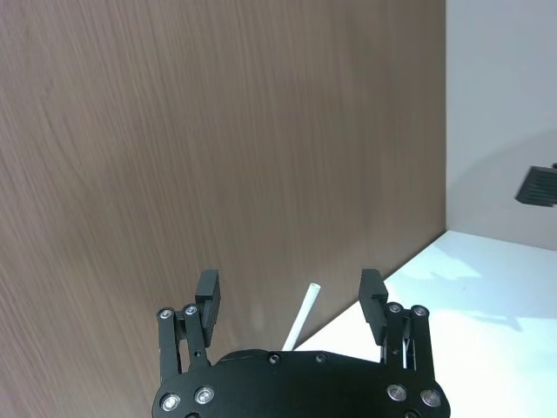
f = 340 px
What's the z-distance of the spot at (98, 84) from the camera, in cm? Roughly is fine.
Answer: Around 29 cm
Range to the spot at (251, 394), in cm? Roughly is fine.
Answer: Around 12 cm
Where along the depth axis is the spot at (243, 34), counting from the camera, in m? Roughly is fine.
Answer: Around 0.37 m
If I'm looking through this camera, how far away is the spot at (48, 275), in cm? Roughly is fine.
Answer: Around 29 cm
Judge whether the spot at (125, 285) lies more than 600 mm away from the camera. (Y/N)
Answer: N
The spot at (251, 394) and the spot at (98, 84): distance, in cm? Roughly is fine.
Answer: Around 28 cm
